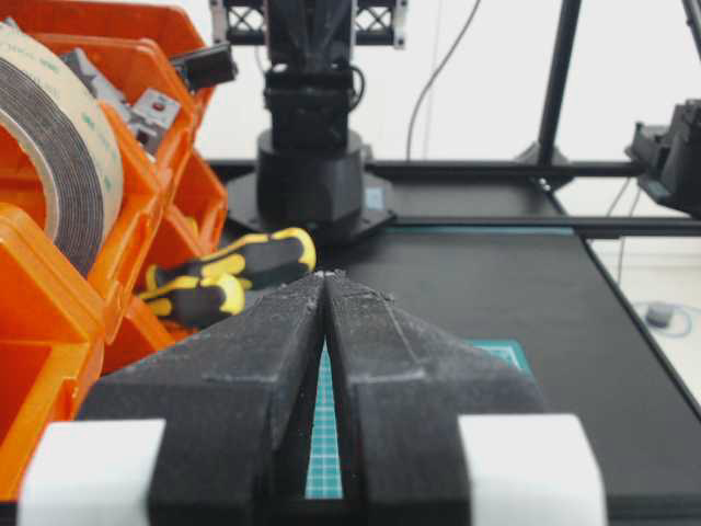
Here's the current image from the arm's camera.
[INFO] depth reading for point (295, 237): 401 mm.
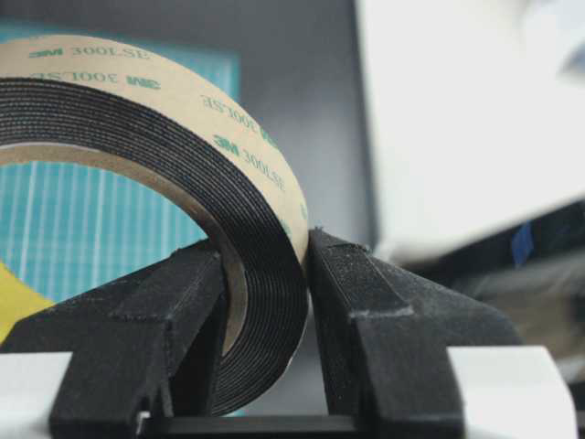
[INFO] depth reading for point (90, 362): 88 mm.
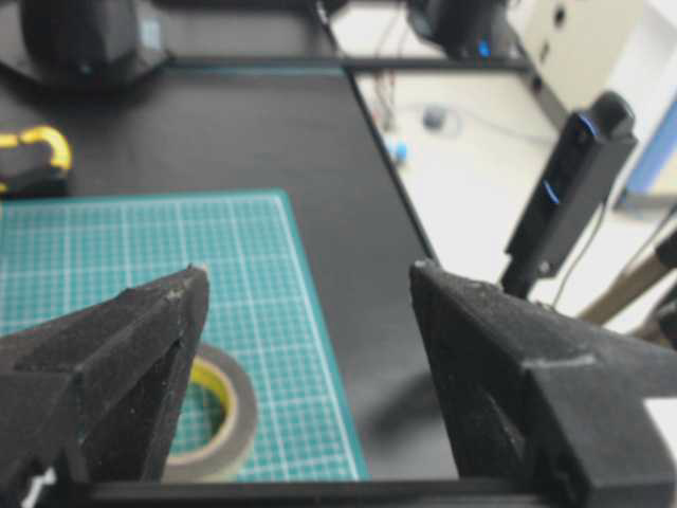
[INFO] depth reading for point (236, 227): 637 mm.
